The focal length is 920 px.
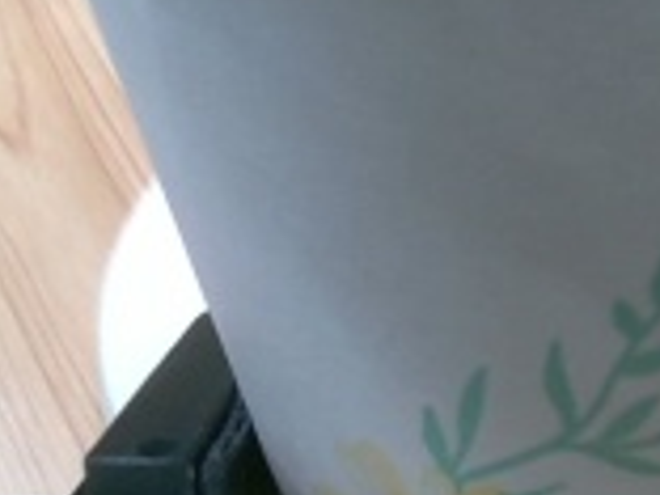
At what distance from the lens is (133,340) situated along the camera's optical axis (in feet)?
0.489

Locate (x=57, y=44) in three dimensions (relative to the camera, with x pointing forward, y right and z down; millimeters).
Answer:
(209, -56, -43)

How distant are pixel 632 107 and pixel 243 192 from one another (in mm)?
21

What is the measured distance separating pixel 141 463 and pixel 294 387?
1.7 cm

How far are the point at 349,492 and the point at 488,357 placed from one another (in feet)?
0.063

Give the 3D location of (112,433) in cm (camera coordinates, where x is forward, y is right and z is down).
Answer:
(7.5, -1.6, 1.5)

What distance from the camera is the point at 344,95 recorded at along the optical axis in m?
0.042

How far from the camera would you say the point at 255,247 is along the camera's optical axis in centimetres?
5.2

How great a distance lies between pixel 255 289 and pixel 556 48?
0.97 inches

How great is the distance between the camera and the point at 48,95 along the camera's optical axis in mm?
200

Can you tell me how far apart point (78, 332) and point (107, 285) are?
1.3 centimetres

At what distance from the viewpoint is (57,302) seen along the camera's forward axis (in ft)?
0.550

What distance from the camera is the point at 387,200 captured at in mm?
45

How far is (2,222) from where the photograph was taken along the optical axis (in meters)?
0.180

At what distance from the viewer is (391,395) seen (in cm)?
5.4

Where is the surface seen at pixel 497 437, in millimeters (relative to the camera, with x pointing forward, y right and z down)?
(53, 10, 11)

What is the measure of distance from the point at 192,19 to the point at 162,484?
39 millimetres

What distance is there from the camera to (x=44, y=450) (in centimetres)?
15.1
